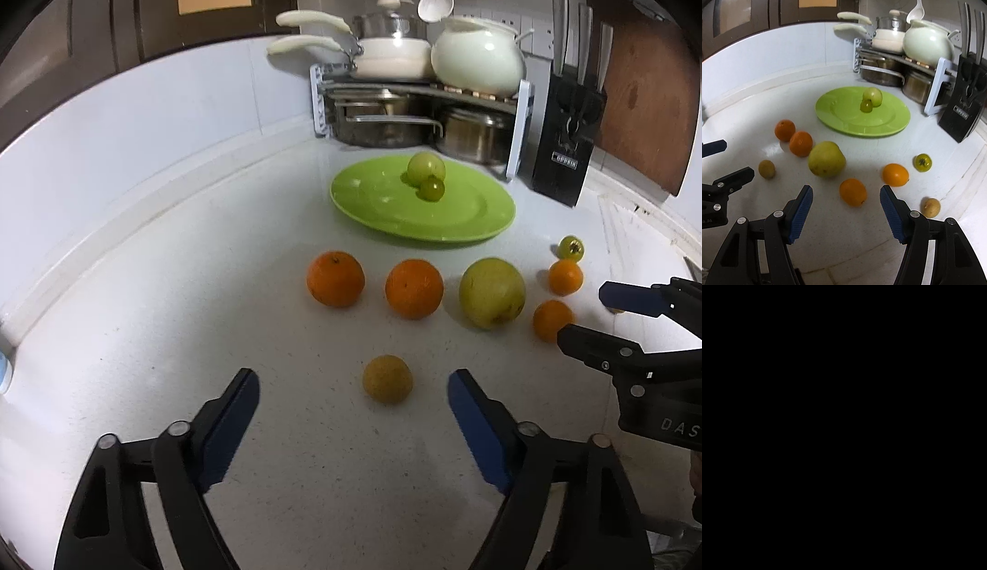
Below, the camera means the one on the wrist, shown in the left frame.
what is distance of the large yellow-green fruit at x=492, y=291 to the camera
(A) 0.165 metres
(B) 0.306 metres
A
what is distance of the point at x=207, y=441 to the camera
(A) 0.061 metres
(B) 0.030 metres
A
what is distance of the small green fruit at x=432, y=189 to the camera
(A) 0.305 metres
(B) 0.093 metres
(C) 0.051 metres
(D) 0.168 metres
A
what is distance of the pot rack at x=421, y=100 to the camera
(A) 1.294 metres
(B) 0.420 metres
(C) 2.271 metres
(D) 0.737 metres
B
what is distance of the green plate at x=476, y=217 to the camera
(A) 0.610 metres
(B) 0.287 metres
B
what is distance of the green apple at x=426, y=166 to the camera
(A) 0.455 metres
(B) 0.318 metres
B
